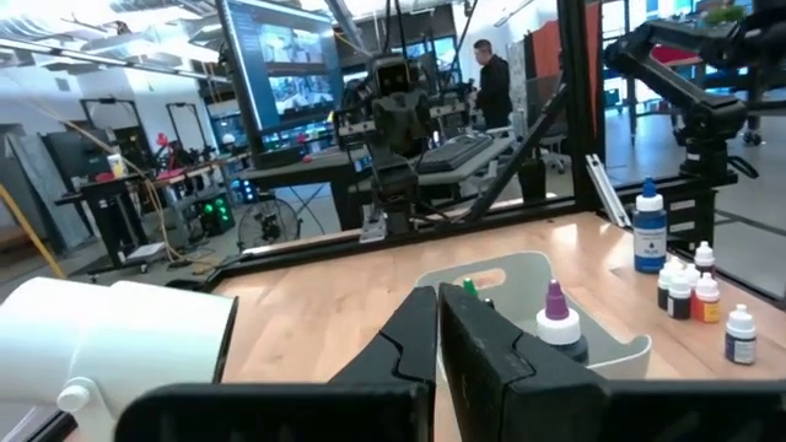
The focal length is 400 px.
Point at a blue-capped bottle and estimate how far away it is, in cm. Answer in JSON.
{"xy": [651, 228], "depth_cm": 47.4}
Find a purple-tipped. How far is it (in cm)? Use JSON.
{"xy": [555, 296], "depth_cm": 26.1}
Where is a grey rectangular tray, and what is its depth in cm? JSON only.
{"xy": [525, 305], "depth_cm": 43.7}
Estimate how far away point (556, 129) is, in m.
0.80
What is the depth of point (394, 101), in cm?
52.2
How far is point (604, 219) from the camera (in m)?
0.71
